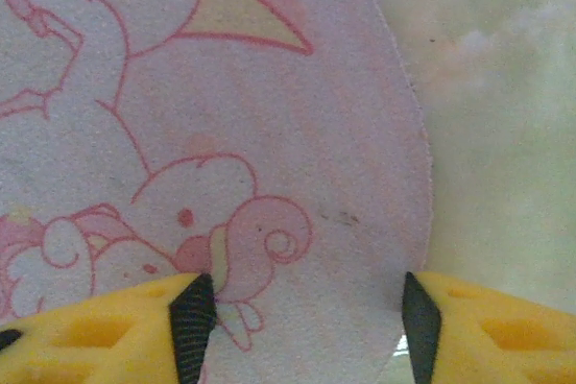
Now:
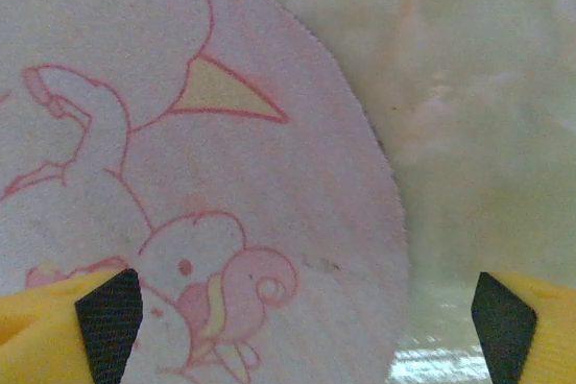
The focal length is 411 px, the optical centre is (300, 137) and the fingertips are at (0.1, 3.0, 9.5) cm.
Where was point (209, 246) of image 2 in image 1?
[215, 194]
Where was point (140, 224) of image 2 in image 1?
[135, 167]
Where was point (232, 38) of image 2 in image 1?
out of view
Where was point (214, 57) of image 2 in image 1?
out of view
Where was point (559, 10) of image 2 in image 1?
out of view
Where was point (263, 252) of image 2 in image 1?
[275, 201]
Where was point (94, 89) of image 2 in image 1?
[87, 3]
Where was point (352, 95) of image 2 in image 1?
[385, 26]
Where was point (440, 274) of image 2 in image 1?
[467, 227]
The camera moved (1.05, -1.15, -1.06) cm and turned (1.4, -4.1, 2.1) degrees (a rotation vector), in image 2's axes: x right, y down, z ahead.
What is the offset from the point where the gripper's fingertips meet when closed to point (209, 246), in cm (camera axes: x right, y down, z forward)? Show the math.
Same point in image 1: (215, 194)
Lens distortion: small
With the camera's turn undone = (215, 194) rotated by (-1.4, 4.1, -2.1) degrees = (247, 206)
Disparity in y = 206 - 246 = -40 px
Pixels from centre = 206 - 137 = 69 px
Depth = (focal length * move down - pixels from centre * move ahead) / disparity = (411 * (-1.15) - 69 * (-1.06)) / (-40) = (-472.65 - (-73.14)) / (-40) = -399.51 / (-40) = 10.0 cm
Right of the camera = (x - centre x) * depth / focal length = (209 - 300) * 10.0 / 411 = -2.2 cm
Down from the camera = (y - centre y) * depth / focal length = (246 - 137) * 10.0 / 411 = 2.7 cm
From the fingertips = (right, down, depth) - fingertips = (-2.2, 2.7, 10.0) - (0.1, 3.0, 9.5) = (-2.3, -0.3, 0.5) cm
Would the fingertips close on that exact spot? maybe
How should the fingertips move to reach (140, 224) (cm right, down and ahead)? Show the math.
Same point in image 1: (135, 167)
Lens distortion: small
With the camera's turn undone = (135, 167) rotated by (-1.4, 4.1, -2.1) degrees = (169, 182)
Disparity in y = 182 - 224 = -42 px
Pixels from centre = 182 - 137 = 45 px
Depth = (focal length * move down - pixels from centre * move ahead) / disparity = (411 * (-1.15) - 45 * (-1.06)) / (-42) = (-472.65 - (-47.7)) / (-42) = -424.95 / (-42) = 10.1 cm
Right of the camera = (x - centre x) * depth / focal length = (140 - 300) * 10.1 / 411 = -3.9 cm
Down from the camera = (y - centre y) * depth / focal length = (224 - 137) * 10.1 / 411 = 2.1 cm
From the fingertips = (right, down, depth) - fingertips = (-3.9, 2.1, 10.1) - (0.1, 3.0, 9.5) = (-4.0, -0.9, 0.6) cm
Would the fingertips close on that exact spot? maybe
